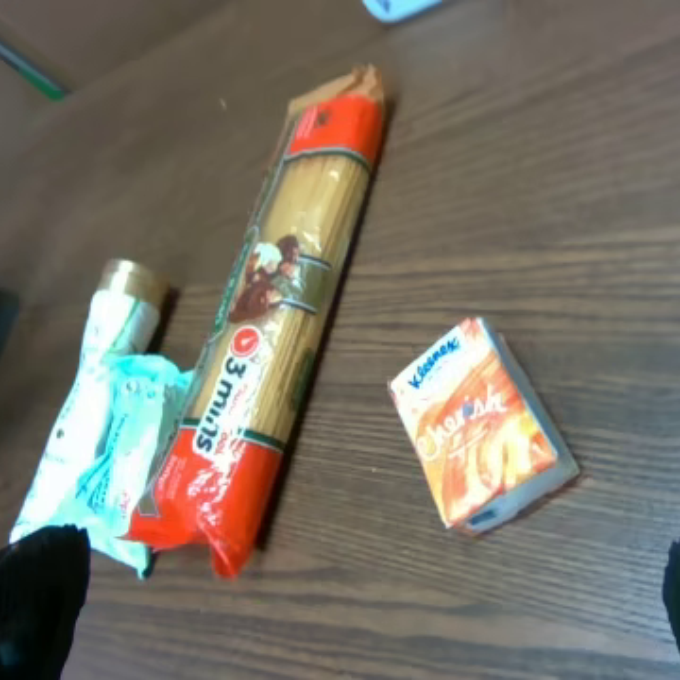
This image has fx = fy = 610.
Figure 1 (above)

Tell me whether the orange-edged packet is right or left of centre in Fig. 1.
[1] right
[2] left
1
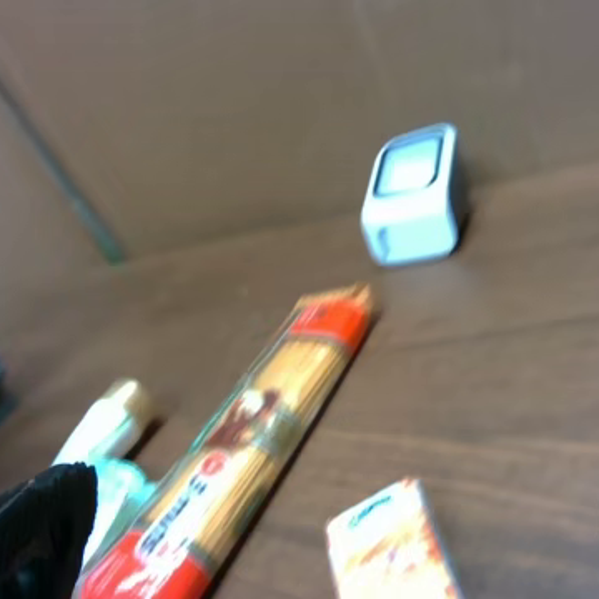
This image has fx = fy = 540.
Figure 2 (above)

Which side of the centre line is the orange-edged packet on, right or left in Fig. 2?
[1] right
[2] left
2
